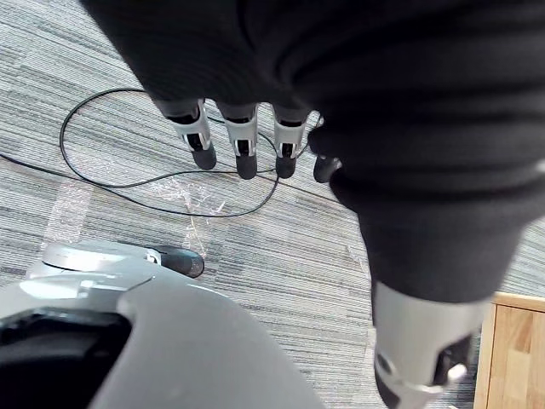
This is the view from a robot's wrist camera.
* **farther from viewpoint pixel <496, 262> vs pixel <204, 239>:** pixel <204, 239>
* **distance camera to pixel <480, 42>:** 4 cm
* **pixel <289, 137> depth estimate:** 17 cm
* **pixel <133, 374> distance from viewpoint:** 11 cm
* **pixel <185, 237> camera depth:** 57 cm
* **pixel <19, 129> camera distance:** 47 cm
